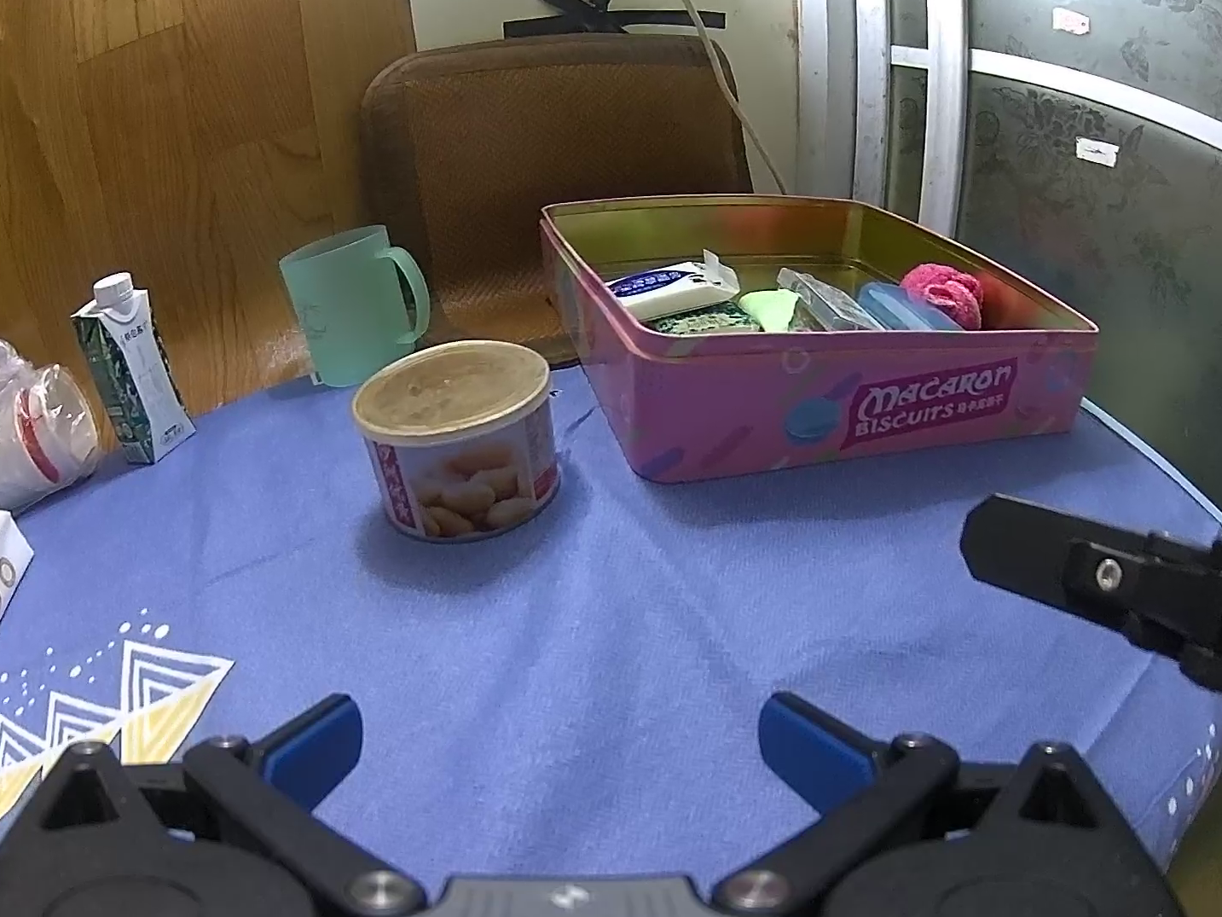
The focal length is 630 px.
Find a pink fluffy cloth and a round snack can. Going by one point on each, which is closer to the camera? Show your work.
Pink fluffy cloth: at (944, 295), depth ≈ 34.5 cm
Round snack can: at (460, 440), depth ≈ 22.3 cm
Compare the depths: 22.3 < 34.5
Answer: round snack can
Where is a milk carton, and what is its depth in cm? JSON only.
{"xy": [132, 368], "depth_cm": 31.9}
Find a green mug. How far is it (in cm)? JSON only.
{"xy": [354, 304], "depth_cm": 36.9}
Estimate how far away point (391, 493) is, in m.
0.24
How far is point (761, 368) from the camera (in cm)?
23.6
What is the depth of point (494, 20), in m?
0.37
